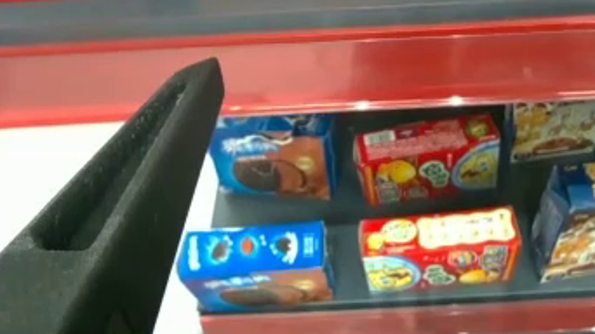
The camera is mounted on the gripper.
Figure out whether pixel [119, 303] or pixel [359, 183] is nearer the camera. Pixel [119, 303]
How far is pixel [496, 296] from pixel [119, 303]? 555 millimetres
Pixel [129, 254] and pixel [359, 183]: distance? 598 millimetres
